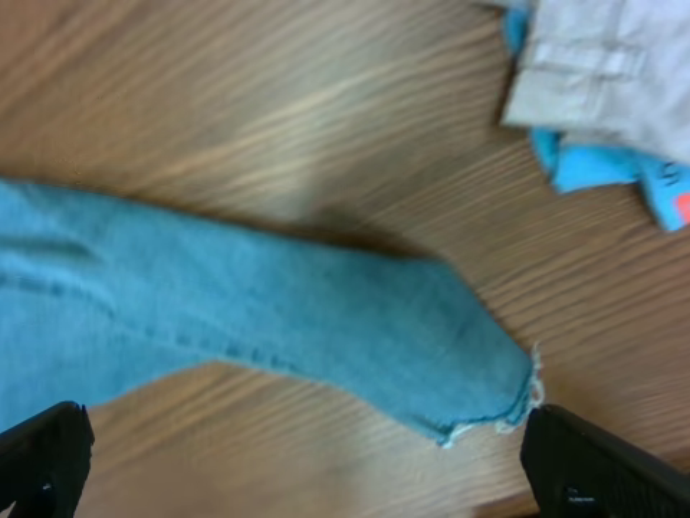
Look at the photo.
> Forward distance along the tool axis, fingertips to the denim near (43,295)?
249 mm along the approach axis.
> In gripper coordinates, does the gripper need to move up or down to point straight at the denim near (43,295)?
The gripper should go down.
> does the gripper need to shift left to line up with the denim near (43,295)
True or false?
true
